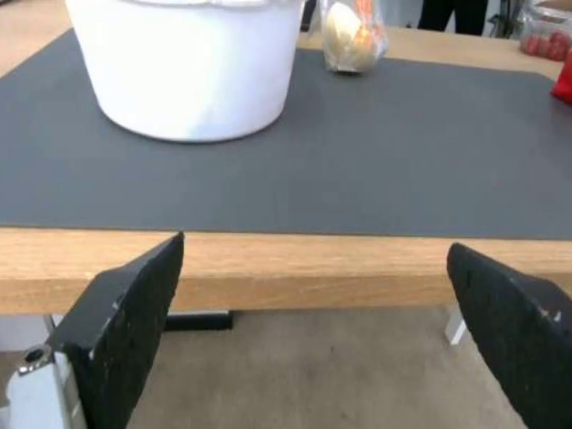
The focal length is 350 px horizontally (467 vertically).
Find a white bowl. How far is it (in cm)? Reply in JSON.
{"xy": [181, 71], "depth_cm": 25.7}
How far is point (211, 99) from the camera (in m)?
0.275
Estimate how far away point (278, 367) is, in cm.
114.3
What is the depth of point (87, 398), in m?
0.078
